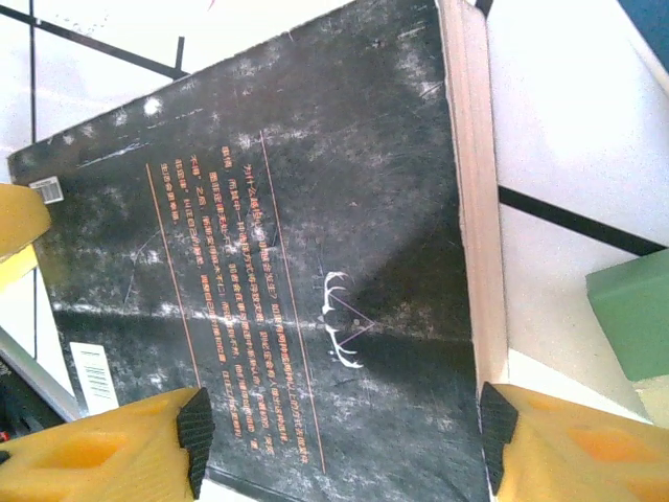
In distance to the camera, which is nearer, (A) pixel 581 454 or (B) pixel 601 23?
(A) pixel 581 454

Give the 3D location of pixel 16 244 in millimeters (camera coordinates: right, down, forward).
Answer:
(-105, -4, 134)

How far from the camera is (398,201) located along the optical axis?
0.10 metres

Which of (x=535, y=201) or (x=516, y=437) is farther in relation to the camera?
(x=535, y=201)

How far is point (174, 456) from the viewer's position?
2.95 inches

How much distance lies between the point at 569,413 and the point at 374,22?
0.09 m

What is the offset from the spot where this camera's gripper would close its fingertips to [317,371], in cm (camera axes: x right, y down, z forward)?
(-0.7, 0.1, 3.3)

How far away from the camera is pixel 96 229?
0.16 metres

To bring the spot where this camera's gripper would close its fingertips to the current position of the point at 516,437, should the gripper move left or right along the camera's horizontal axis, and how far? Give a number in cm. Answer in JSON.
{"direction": "right", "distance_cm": 3.1}

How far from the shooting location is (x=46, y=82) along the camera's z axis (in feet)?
0.63

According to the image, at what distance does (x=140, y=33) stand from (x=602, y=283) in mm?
172

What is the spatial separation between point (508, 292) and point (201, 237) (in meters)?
0.10

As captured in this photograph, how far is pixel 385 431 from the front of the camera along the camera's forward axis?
0.399 feet

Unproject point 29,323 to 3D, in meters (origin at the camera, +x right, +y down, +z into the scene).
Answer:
(-0.191, 0.043, 0.257)

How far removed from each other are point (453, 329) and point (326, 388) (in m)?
0.05

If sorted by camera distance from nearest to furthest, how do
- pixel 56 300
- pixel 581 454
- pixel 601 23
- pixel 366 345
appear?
pixel 581 454, pixel 601 23, pixel 366 345, pixel 56 300

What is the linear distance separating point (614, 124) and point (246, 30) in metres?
0.11

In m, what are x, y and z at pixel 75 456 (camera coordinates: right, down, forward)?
(-0.044, 0.034, 0.069)

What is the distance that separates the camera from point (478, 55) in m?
0.10

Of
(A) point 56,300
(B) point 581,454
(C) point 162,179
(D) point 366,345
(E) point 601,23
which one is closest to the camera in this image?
(B) point 581,454

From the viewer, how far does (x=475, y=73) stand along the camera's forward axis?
0.10 meters

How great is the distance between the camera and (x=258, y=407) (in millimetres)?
142

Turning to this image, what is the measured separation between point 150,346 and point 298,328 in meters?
0.07

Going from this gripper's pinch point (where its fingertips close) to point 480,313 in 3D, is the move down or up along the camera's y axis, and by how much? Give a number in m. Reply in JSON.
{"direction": "up", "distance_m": 0.021}

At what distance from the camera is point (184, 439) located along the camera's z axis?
0.08 m

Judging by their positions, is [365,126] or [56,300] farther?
[56,300]

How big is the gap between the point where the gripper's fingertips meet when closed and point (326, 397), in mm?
35
